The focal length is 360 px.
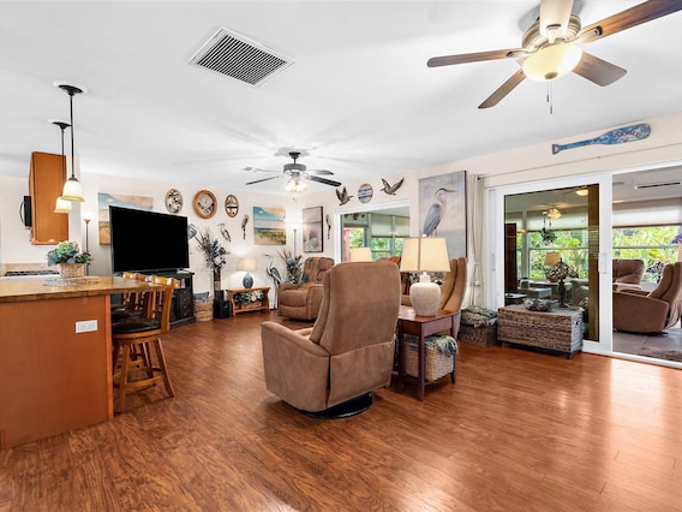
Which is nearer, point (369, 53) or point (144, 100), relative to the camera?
point (369, 53)

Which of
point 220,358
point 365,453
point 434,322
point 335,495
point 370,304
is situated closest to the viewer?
point 335,495

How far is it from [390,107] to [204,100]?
161 centimetres

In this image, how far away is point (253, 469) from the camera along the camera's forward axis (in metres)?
1.89

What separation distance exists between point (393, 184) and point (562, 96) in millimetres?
3086

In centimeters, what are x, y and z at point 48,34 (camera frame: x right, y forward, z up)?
(-170, 209, 129)

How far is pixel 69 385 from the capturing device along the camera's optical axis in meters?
2.36

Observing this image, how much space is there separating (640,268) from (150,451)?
7764mm

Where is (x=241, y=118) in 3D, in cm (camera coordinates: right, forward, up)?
(-94, 340, 131)

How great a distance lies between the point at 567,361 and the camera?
3.71 meters

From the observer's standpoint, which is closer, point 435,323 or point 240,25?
point 240,25

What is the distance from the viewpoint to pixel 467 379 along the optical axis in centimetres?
320

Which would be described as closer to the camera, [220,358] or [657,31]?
[657,31]

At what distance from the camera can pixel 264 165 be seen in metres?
5.13

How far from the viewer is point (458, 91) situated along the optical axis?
290cm

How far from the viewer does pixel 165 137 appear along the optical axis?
393cm

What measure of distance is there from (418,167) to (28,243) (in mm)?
5982

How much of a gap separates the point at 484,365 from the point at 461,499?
6.95 ft

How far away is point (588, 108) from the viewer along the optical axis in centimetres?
328

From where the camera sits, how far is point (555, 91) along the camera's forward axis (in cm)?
295

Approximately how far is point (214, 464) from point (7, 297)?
160 centimetres

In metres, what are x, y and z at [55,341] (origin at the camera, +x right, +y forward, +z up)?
(-1.85, 2.33, -0.56)

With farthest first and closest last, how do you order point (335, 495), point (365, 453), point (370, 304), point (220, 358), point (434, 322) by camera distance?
point (220, 358) > point (434, 322) > point (370, 304) > point (365, 453) > point (335, 495)
